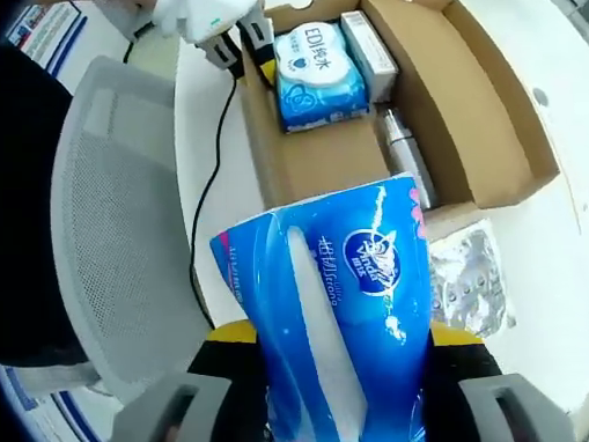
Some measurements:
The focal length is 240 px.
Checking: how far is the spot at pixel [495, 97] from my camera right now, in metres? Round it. 0.19 metres
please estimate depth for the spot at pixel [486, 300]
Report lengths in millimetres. 215 millimetres
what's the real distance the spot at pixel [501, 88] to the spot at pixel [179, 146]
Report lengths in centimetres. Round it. 44 centimetres
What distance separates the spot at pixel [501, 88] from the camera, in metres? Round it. 0.19 metres
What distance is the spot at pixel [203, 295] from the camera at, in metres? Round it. 0.29 metres
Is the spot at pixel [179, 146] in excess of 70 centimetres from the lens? Nope
